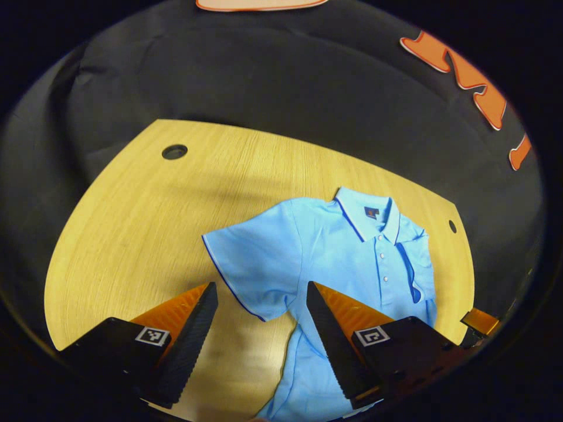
pixel (278, 258) distance from viewpoint (metres):
0.26
which farther the light blue polo shirt at (350, 257) vs the wooden table at (151, 223):
light blue polo shirt
further back: pixel (375, 274) or pixel (308, 337):
pixel (375, 274)
pixel (203, 158) vs pixel (382, 295) closest:
pixel (382, 295)
